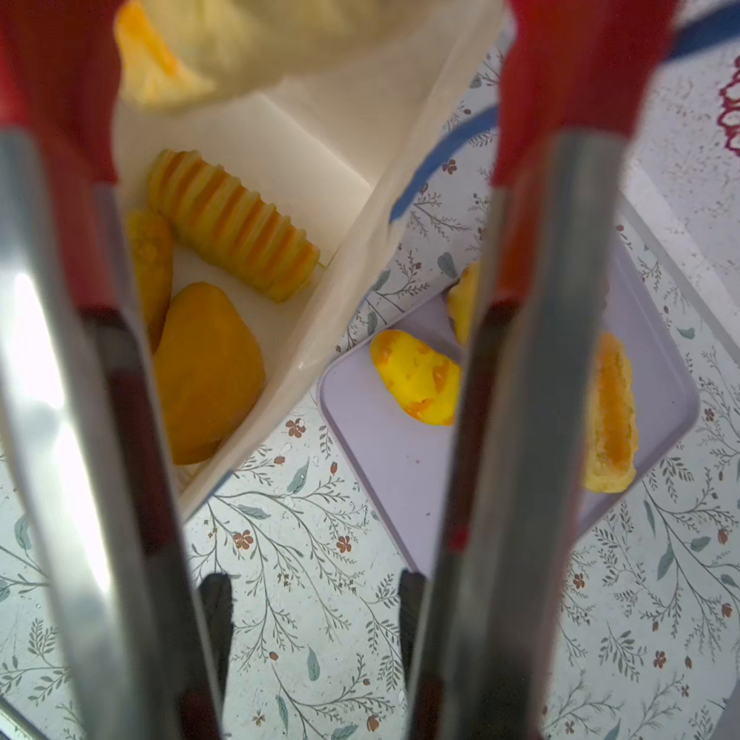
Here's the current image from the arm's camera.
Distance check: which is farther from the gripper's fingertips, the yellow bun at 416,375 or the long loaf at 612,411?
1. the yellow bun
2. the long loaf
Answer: 2
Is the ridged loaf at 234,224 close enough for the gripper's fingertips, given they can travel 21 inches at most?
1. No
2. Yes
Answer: 2
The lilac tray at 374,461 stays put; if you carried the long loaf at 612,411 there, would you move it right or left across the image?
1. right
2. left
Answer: 2
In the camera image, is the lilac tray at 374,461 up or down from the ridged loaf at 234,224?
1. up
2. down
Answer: 2
